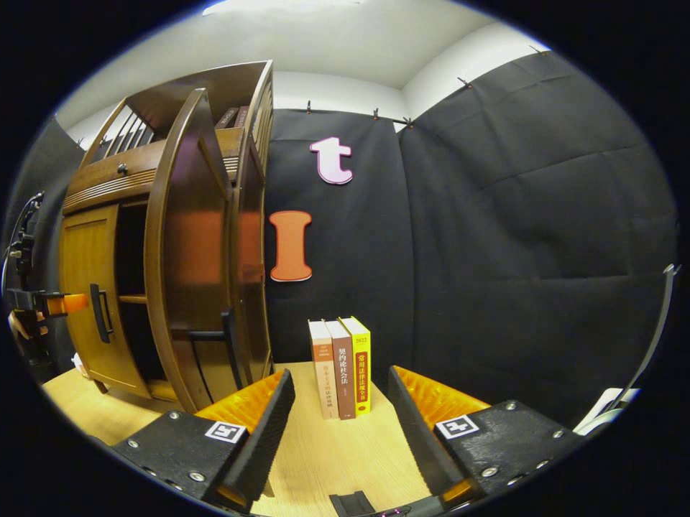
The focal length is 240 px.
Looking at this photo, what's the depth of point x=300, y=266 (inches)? 36.7 inches
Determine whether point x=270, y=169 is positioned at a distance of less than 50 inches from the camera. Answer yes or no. yes
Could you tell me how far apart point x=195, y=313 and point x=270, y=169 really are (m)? 0.926 metres
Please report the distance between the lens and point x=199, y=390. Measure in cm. 12.5 centimetres
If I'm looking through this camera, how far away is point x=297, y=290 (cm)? 93.1 centimetres
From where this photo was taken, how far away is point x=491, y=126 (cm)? 61.9 centimetres
